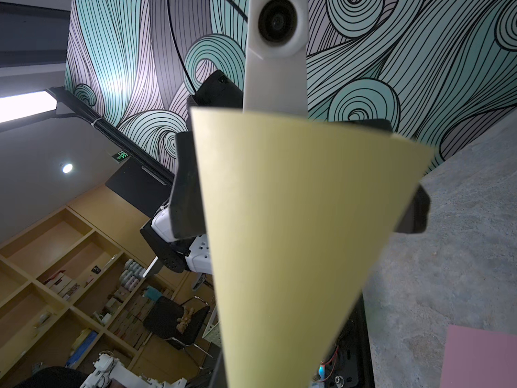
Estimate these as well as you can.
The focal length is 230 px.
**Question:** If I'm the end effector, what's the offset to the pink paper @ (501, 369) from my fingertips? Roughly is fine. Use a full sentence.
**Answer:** The displacement from the fingertips to the pink paper @ (501, 369) in the end-effector frame is 265 mm to the right, 163 mm down and 77 mm forward.

